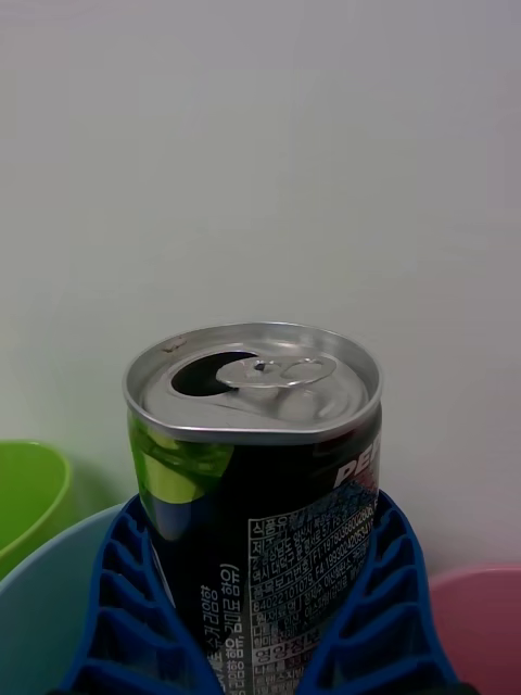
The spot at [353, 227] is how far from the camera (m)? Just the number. 0.194
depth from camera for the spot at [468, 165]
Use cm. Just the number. 16.7
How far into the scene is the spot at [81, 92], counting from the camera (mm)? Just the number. 235
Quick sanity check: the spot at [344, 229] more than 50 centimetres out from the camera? No.
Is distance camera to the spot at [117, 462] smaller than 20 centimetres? No.
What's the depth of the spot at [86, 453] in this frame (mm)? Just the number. 341
